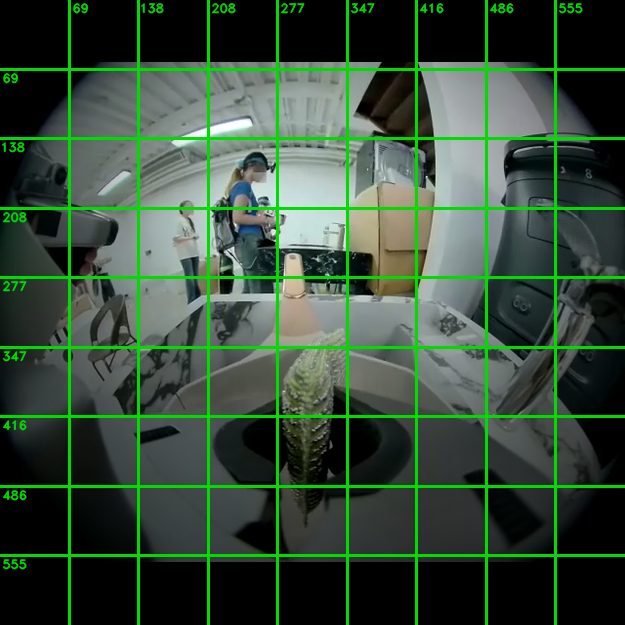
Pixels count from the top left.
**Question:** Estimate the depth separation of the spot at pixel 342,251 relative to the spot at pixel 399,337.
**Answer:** 37.8 cm.

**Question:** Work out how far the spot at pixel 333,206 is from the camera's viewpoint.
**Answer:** 267.6 cm.

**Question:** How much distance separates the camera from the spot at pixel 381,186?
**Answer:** 42.5 cm.

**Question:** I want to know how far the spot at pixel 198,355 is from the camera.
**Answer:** 17.4 cm.

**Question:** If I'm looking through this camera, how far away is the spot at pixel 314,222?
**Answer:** 280.6 cm.

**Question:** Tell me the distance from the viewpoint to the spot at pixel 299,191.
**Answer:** 249.1 cm.

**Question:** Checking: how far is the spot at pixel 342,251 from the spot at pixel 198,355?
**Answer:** 63.1 cm.

